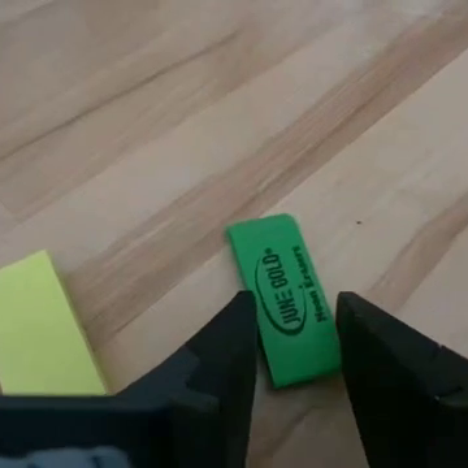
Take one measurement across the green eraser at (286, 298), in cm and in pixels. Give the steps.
Actual span ≈ 4.4 cm
Endpoints: (262, 219), (311, 379)
Apparent span = √((311 − 262)² + (379 − 219)²) = 167 px
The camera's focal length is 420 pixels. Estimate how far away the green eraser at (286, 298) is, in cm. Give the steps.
Depth = focal length × actual span / apparent span = 420 × 4.4 / 167 = 11.1 cm
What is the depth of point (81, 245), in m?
0.12
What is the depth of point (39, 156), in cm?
13.2
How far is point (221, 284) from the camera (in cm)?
11.4
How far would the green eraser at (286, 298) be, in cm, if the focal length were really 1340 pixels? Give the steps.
Depth = focal length × actual span / apparent span = 1340 × 4.4 / 167 = 35.3 cm
